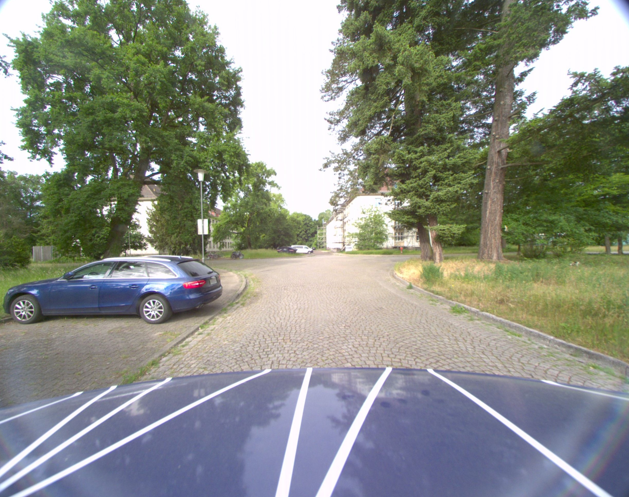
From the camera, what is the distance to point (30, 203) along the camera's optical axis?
200ft

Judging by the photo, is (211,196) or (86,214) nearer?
(86,214)

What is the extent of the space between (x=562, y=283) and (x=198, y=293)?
33.5ft

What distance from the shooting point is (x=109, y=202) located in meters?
16.2

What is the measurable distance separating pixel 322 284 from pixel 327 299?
2.72 metres

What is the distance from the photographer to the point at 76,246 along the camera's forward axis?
63.1 feet

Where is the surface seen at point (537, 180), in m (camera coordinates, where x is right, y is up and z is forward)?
(11.94, 3.67, 12.88)

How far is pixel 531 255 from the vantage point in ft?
50.7

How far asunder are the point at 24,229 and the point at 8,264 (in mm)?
63839

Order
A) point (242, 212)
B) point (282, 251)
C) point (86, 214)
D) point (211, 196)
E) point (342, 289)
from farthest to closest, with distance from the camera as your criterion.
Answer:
point (242, 212) → point (282, 251) → point (211, 196) → point (86, 214) → point (342, 289)

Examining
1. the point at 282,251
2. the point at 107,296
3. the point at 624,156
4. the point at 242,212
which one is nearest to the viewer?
the point at 107,296

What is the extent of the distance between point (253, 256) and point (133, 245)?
63.3 ft

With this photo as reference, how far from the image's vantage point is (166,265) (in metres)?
5.47

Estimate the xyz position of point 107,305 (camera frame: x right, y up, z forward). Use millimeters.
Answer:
(-4334, -1198, 4823)

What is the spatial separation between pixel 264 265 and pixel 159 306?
1701cm

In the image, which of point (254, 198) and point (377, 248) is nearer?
point (377, 248)

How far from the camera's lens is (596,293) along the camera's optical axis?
5501 millimetres

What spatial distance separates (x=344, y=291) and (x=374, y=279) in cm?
366

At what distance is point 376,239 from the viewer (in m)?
40.6

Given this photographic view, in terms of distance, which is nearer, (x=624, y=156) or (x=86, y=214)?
(x=624, y=156)

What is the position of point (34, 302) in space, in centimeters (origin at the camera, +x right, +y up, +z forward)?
(-594, -113, 484)

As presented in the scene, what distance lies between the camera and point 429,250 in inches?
587

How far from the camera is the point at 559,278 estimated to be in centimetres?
703
